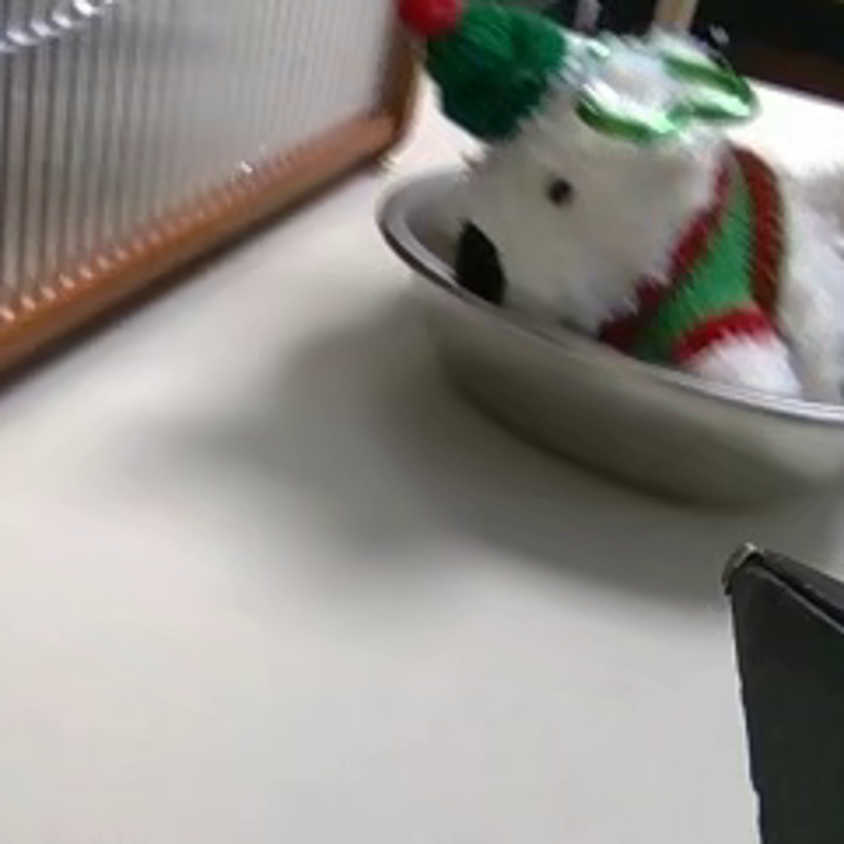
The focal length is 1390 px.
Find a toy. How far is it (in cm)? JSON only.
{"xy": [642, 232], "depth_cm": 32.5}
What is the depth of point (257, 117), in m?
0.41
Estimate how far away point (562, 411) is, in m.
0.33
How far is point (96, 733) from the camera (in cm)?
25.2
